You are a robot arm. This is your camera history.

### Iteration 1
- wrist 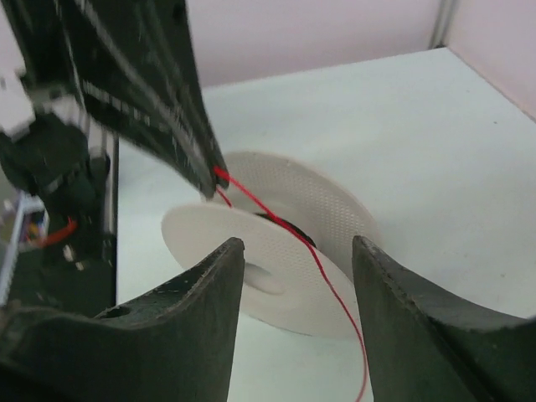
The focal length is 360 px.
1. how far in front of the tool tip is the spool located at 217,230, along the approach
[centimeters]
~8.3 cm

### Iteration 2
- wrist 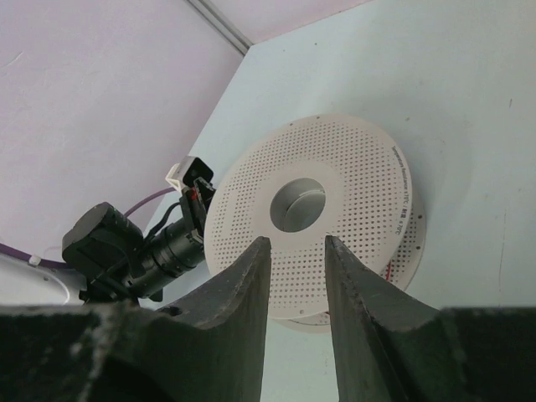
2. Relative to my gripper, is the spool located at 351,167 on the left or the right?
Right
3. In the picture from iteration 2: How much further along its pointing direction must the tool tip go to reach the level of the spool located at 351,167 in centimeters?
~14.4 cm

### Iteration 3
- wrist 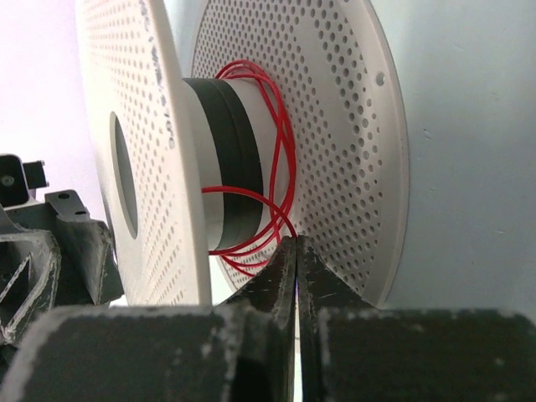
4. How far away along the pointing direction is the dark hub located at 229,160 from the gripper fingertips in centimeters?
~2.5 cm
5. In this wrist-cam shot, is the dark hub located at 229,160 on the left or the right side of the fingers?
Left
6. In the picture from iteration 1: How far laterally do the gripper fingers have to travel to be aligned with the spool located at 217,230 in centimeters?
6.4 cm left
